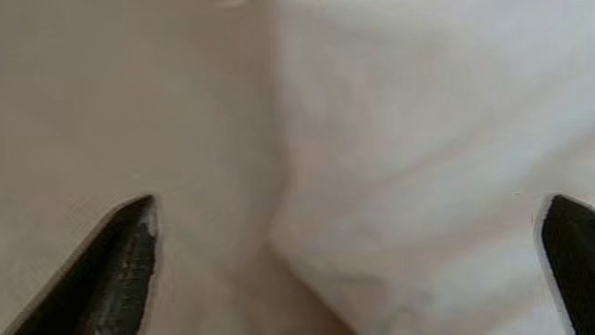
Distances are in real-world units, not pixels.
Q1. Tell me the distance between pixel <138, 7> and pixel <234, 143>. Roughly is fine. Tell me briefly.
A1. About 0.24 metres apart.

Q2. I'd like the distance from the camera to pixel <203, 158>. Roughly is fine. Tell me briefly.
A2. It's roughly 0.85 metres from the lens.

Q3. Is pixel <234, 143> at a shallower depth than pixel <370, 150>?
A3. no

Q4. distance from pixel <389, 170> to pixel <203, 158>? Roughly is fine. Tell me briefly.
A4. I get 0.37 metres.

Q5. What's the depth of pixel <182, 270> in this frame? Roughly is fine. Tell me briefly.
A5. Depth: 0.79 metres.

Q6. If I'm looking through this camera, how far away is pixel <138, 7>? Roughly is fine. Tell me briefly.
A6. Maybe 0.90 metres.

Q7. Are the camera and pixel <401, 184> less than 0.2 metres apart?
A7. no

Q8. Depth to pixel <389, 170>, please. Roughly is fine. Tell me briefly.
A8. Its depth is about 0.55 metres.

